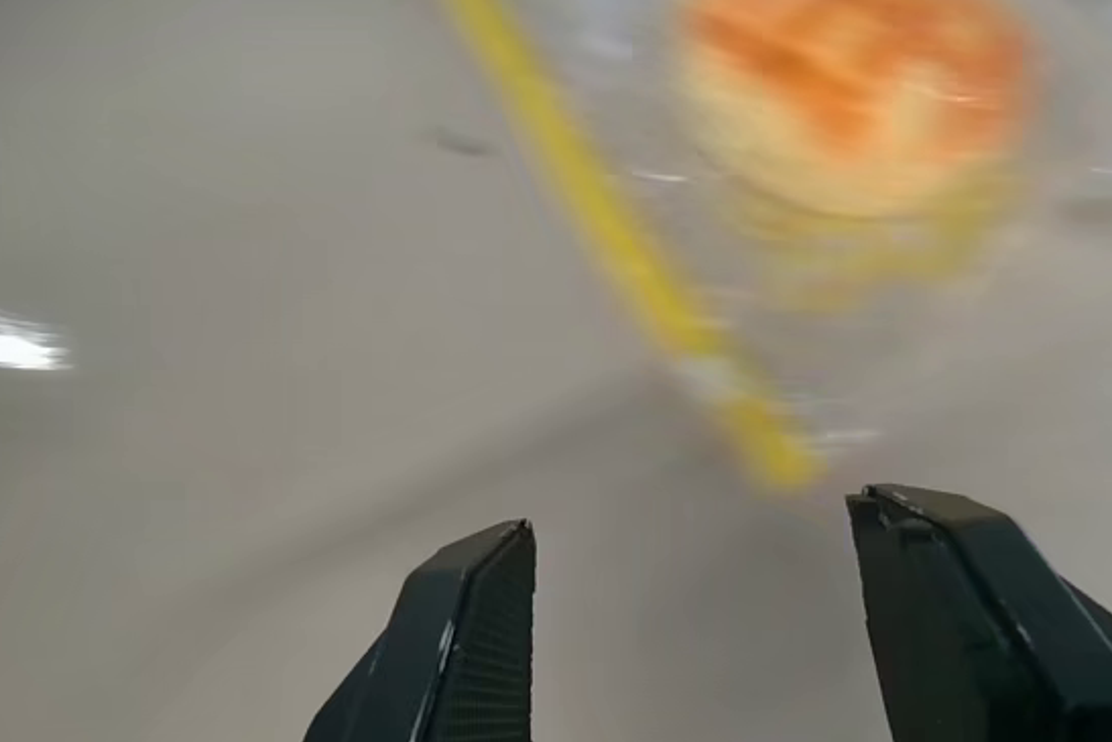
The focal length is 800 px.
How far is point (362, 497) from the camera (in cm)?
14.8
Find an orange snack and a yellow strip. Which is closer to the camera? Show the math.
Orange snack: at (856, 96), depth ≈ 20.3 cm
Yellow strip: at (775, 448), depth ≈ 15.9 cm
Depths: 15.9 < 20.3
Closer to the camera: yellow strip
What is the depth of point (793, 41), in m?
0.207
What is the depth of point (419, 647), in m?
0.068
